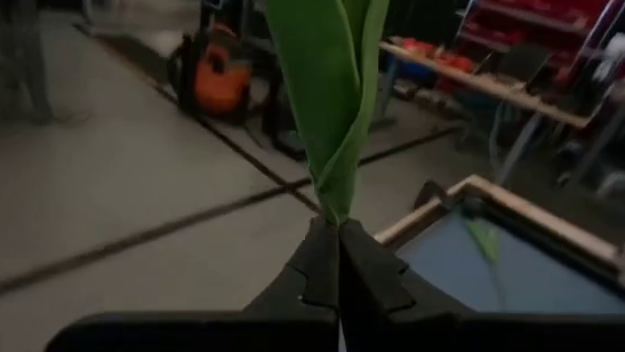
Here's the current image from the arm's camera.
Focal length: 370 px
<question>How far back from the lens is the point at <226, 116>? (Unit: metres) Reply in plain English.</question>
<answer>Around 2.86 meters.</answer>
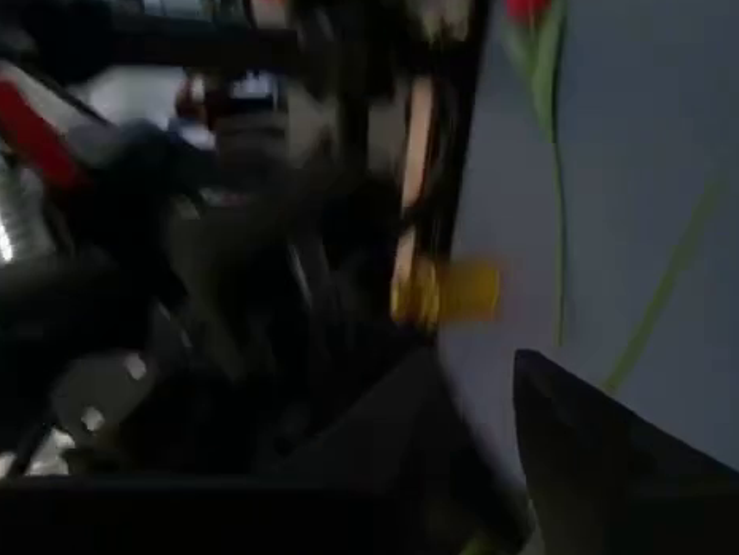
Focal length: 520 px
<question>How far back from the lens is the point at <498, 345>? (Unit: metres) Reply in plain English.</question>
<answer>Around 0.53 meters.</answer>
